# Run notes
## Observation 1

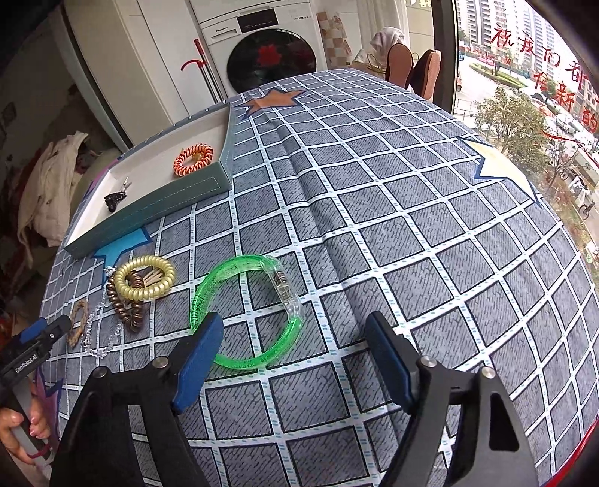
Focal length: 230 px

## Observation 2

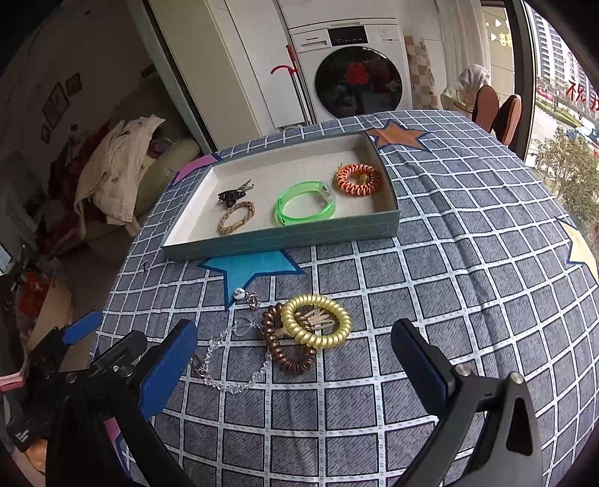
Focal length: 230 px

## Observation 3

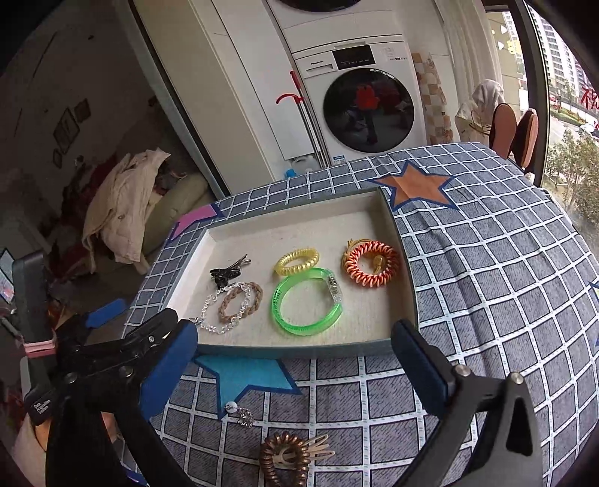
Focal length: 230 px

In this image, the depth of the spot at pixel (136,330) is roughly 5.4 in.
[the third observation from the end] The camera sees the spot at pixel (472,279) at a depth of 4.7 in.
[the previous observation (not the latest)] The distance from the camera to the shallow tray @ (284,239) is 9.5 in.
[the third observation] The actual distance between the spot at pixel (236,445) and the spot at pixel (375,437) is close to 4.8 in.
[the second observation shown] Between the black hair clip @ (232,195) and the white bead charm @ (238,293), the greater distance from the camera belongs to the black hair clip.
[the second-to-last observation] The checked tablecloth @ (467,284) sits 6.6 in from the camera.
